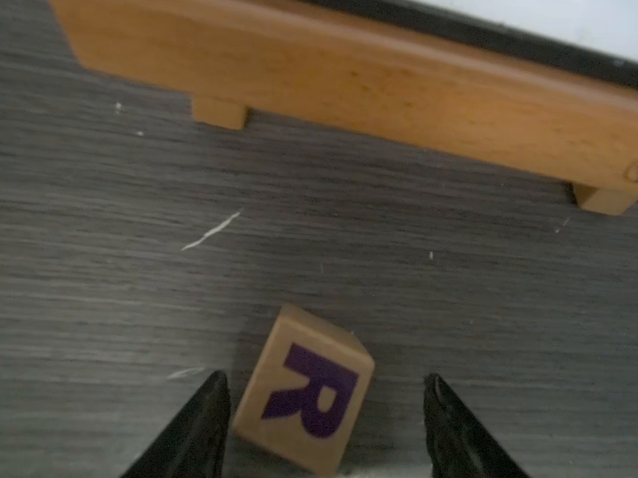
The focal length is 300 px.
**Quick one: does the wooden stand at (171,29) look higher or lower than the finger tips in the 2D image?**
higher

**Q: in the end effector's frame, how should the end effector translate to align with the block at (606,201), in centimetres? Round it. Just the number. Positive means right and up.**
[11, 4]

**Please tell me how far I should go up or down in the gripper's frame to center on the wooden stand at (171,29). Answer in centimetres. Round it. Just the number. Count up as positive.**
9

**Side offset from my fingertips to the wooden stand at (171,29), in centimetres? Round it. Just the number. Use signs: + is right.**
-4

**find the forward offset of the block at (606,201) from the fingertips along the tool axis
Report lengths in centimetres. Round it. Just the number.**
5

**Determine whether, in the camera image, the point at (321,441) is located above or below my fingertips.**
below

